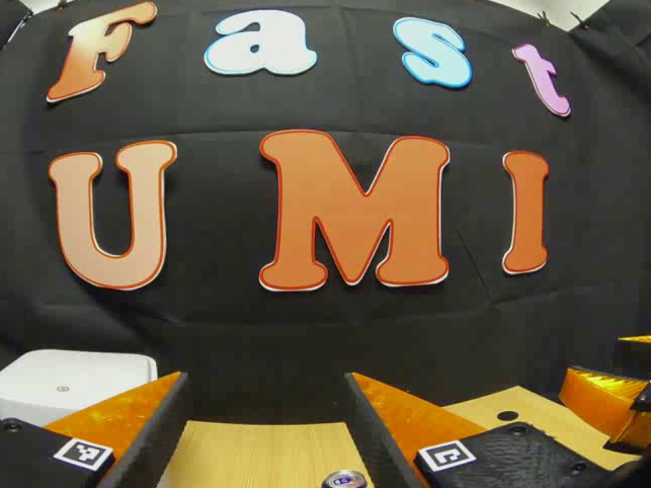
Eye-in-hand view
Depth of the surface at (246, 162) from the viewer? [centimeters] Roughly is fine. Answer: 56 cm.
Of the surface at (210, 233) and the surface at (512, 272), which one is farther from the camera? Answer: The surface at (512, 272).
For this image, determine the depth of the surface at (117, 325). [centimeters] Roughly is fine. Answer: 57 cm.
Kindly provide the distance between the surface at (82, 445) and the surface at (246, 162). [centimeters] Roughly is fine. Answer: 57 cm.
